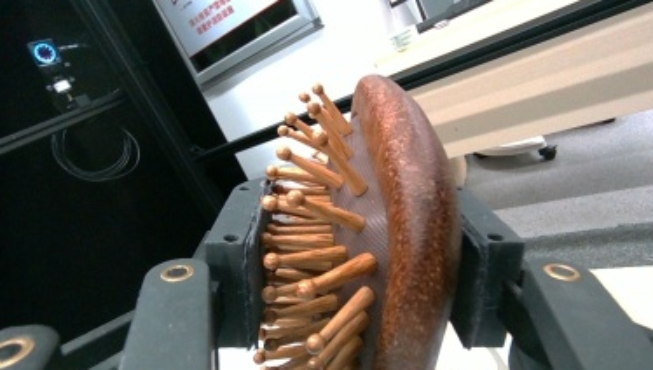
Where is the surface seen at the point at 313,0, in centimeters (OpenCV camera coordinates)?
(-4.3, -59.6, 122.2)

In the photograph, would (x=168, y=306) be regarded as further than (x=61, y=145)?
No

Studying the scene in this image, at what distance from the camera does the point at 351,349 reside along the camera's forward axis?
85 mm

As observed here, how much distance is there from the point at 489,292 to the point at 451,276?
1.6 cm

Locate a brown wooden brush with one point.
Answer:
(386, 238)

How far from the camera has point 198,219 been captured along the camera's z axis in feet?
4.940

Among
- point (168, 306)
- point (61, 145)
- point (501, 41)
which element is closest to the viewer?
point (168, 306)

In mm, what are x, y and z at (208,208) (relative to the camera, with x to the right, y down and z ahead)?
(-455, 91, 1452)

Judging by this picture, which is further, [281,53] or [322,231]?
[281,53]

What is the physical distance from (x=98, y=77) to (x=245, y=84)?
0.505m

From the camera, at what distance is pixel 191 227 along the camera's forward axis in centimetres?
147.5

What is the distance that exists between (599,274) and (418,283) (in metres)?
0.346

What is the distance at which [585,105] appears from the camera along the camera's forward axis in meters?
1.115

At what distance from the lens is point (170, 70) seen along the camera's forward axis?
4.264ft

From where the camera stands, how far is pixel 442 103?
1248 mm

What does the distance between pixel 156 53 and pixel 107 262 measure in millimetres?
734

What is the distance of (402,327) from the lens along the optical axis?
0.233ft

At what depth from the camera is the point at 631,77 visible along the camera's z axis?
40.89 inches
